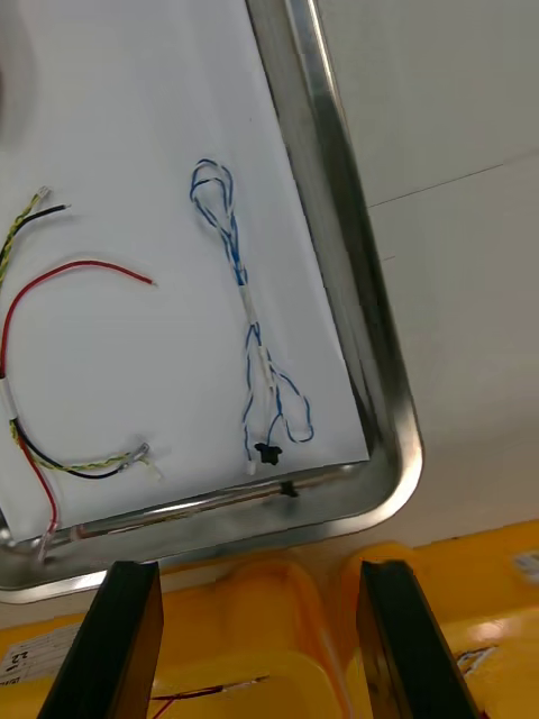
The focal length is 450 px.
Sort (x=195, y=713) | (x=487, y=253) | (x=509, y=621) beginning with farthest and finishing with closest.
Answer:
(x=195, y=713), (x=487, y=253), (x=509, y=621)

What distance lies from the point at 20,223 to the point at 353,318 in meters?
0.162

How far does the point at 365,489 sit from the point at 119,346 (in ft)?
0.466

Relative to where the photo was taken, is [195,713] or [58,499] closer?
[58,499]

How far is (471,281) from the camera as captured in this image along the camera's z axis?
0.685 ft

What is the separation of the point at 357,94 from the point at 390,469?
0.168m

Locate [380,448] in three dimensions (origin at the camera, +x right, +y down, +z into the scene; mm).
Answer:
(60, 45, 221)

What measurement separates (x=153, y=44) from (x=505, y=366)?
8.62 inches

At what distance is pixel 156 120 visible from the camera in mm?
193

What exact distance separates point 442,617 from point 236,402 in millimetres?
134

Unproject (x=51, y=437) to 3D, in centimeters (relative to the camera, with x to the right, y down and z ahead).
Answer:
(-11.4, 4.3, 24.0)

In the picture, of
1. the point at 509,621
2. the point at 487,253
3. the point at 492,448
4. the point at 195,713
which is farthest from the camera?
the point at 195,713

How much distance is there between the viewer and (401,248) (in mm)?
206

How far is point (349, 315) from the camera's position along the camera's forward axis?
7.84 inches

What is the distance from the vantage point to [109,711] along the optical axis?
0.068 metres

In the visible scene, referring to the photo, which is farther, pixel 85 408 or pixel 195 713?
pixel 195 713

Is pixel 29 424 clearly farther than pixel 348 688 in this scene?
Yes

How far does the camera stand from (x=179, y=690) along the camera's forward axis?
20.0 centimetres

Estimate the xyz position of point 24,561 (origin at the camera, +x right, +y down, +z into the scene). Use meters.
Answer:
(-0.132, 0.113, 0.246)

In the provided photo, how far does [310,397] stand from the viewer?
0.226 metres

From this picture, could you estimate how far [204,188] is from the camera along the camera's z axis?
0.201 meters

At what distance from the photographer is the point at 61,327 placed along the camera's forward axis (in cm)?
22.3

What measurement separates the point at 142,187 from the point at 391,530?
0.223 meters
